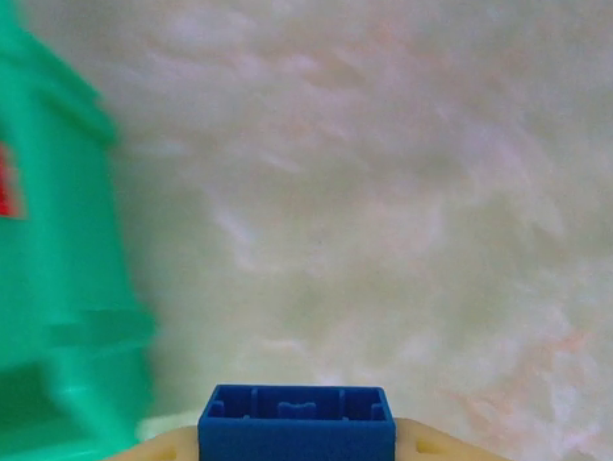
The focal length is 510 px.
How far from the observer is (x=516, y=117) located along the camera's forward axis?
226 mm

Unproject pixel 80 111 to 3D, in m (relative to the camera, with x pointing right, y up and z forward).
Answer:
(-0.085, 0.045, 0.191)

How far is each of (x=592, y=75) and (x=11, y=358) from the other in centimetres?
28.3

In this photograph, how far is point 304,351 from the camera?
0.711ft

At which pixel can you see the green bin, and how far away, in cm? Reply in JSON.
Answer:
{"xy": [5, 369], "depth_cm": 21.9}

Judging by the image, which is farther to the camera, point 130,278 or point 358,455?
point 130,278

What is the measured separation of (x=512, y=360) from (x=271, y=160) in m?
0.13

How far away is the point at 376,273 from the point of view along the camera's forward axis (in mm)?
220

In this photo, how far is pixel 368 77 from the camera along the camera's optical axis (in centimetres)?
23.2

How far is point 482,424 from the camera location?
0.685 ft

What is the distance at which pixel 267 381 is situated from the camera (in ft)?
0.71

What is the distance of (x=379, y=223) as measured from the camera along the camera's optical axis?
0.22m

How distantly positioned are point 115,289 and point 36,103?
75 millimetres

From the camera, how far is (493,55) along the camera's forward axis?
0.23 m

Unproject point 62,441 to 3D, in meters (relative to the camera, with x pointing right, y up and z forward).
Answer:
(-0.087, -0.076, 0.176)

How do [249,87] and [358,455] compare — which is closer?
[358,455]

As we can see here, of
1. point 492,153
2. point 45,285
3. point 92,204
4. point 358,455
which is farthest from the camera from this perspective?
point 492,153

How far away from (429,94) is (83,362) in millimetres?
176
